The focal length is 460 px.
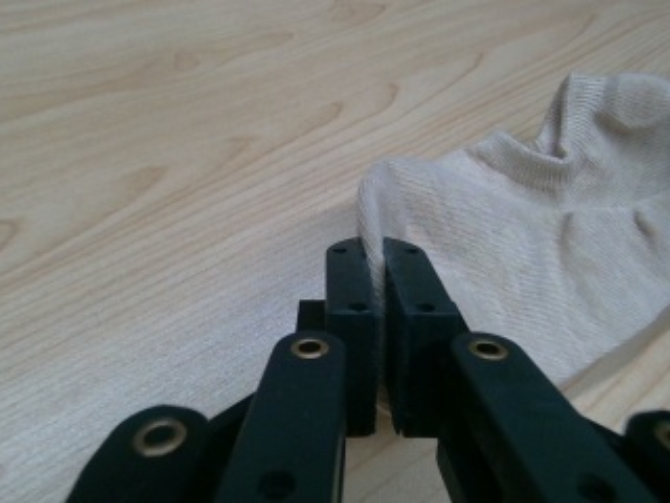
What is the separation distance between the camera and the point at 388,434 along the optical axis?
12.5 centimetres

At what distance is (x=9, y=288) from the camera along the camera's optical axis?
0.434ft

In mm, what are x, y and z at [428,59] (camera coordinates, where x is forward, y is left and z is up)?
(238, -49, 100)

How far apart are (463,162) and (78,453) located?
0.502 ft

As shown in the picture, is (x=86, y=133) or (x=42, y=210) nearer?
(x=42, y=210)

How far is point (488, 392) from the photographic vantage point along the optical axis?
0.06 m

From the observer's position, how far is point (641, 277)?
153mm

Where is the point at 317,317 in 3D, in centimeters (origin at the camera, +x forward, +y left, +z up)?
(9.1, 0.4, -1.3)

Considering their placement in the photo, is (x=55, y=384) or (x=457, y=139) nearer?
(x=55, y=384)

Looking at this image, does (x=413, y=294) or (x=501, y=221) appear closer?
(x=413, y=294)

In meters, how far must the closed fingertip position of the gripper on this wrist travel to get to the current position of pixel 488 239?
0.05

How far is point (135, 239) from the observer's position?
14.8 centimetres

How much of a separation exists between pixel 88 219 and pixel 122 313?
0.04 meters

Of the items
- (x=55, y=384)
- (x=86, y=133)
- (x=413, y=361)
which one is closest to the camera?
(x=413, y=361)

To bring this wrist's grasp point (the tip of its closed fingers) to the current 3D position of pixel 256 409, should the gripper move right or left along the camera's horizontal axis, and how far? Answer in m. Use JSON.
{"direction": "left", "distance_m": 0.018}

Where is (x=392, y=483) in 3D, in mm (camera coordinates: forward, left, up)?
(118, -15, -60)

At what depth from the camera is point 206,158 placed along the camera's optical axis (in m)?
0.17

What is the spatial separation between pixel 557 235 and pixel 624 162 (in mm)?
40

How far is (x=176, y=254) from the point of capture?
0.15 metres

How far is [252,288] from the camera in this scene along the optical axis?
0.14m

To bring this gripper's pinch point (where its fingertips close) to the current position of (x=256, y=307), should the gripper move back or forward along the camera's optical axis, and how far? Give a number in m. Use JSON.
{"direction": "forward", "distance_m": 0.028}

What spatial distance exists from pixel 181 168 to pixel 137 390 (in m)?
0.08

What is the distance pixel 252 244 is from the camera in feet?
0.51

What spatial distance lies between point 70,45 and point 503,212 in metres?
0.20

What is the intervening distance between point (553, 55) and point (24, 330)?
0.28 meters

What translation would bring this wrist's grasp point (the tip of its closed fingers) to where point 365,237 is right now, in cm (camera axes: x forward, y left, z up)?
(0.4, 0.0, 1.1)

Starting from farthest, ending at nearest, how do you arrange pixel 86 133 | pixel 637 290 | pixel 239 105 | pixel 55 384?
pixel 239 105 → pixel 86 133 → pixel 637 290 → pixel 55 384
